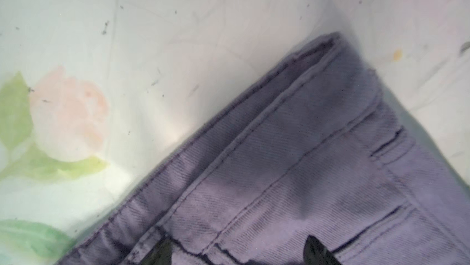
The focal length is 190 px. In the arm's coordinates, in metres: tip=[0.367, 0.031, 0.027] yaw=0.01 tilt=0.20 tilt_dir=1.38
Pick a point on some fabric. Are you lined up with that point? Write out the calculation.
Fabric: at (307, 161)
Going straight down, the gripper lands at: (234, 224)
Gap right in the picture ~ 0.039 m
Gap up in the picture ~ 0.035 m
Picture right, in the arm's axes = (cos(yaw), sin(yaw)) = (cos(0.01), sin(0.01)) = (1.000, 0.010)
Picture up, in the arm's axes = (-sin(yaw), cos(yaw)) = (-0.010, 1.000)
Move = gap right * picture right + gap up * picture up = 0.039 * (1.000, 0.010) + 0.035 * (-0.010, 1.000) = (0.039, 0.035) m
Goal = tip + move = (0.367, 0.031) + (0.039, 0.035) = (0.406, 0.066) m
Distance to move = sqrt(0.039**2 + 0.035**2) = 0.052 m
Lined up (within 0.02 m)? 0.052 >= 0.02, so no
